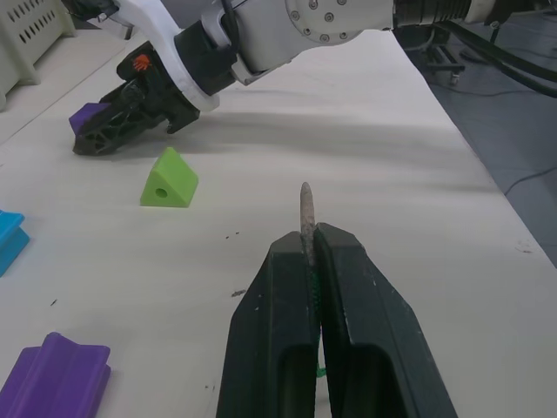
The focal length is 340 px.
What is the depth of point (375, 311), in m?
0.064
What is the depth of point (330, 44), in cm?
22.9
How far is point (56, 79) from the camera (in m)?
0.404
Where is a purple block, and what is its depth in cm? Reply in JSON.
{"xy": [90, 109], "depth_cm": 26.3}
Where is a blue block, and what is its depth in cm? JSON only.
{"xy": [14, 239], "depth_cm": 19.0}
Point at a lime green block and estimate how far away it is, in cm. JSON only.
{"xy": [171, 186], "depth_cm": 21.1}
